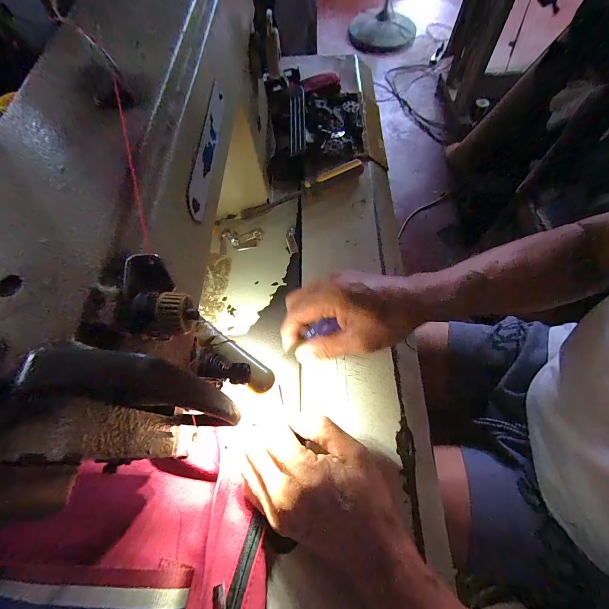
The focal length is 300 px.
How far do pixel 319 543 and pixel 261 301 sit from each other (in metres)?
0.224

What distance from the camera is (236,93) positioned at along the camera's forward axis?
0.921ft

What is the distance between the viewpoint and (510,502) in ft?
1.202

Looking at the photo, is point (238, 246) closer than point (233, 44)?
No

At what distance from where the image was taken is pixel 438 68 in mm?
1690

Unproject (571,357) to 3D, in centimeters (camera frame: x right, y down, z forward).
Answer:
(27.6, 5.4, 31.4)

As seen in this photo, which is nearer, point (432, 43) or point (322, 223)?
point (322, 223)

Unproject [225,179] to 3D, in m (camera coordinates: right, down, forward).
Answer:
(-0.090, -0.143, 0.347)

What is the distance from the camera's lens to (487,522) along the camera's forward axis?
35.9 centimetres

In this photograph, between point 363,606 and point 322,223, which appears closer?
point 363,606

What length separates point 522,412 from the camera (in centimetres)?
41.3

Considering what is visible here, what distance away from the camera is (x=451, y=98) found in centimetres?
157.3

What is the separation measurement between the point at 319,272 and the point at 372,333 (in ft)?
0.388

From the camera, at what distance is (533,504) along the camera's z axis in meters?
0.359

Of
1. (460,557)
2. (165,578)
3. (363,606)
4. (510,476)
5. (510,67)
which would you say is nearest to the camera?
(165,578)

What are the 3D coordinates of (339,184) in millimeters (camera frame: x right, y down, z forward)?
(45, -153, 390)

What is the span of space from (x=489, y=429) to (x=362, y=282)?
1.073ft

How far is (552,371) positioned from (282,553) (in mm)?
367

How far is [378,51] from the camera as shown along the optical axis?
1834 millimetres

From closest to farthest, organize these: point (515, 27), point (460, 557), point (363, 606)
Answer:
point (363, 606), point (460, 557), point (515, 27)

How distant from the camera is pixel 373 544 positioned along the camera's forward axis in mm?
242

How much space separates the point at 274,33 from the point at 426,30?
249.7 centimetres

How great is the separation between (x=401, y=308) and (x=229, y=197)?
244 millimetres
